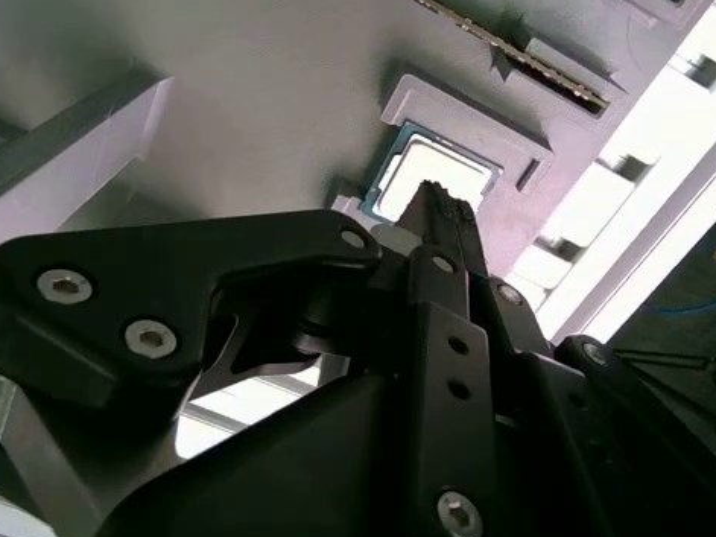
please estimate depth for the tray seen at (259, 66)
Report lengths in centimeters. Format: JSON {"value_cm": 20.0}
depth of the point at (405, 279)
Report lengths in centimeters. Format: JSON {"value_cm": 11.6}
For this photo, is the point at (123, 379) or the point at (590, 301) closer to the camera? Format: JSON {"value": "point at (123, 379)"}
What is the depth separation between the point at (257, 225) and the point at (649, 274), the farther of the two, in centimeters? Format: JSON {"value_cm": 12.9}
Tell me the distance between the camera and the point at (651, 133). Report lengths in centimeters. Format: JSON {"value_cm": 20.7}
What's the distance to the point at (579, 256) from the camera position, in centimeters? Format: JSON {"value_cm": 23.7}
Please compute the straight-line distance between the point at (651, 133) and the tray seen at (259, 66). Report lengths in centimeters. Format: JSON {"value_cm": 13.8}
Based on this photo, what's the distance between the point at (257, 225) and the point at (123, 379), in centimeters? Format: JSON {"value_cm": 4.5}
